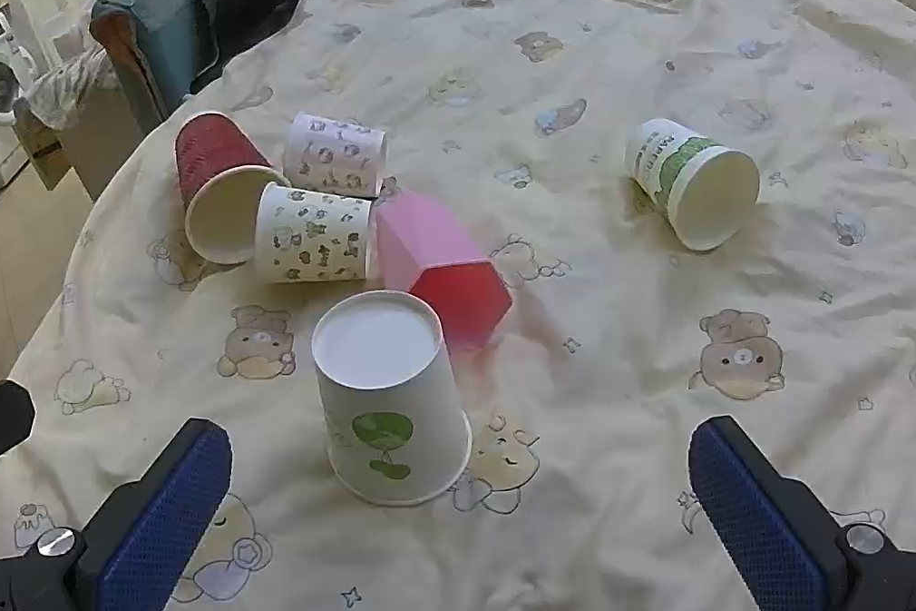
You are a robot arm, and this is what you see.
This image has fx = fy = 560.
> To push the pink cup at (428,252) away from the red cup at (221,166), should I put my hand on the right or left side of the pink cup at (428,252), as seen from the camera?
left
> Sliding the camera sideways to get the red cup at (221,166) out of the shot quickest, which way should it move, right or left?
right
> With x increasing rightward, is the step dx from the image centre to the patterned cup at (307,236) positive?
no
